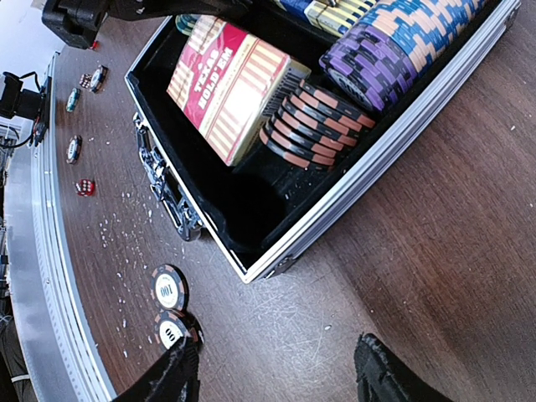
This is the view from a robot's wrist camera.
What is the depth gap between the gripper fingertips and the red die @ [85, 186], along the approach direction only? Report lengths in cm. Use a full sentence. In the pointing direction, the distance still to close between the jaws and the red die @ [85, 186] is 19.1 centimeters.
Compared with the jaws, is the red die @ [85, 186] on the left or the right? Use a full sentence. The red die @ [85, 186] lies to the gripper's left.
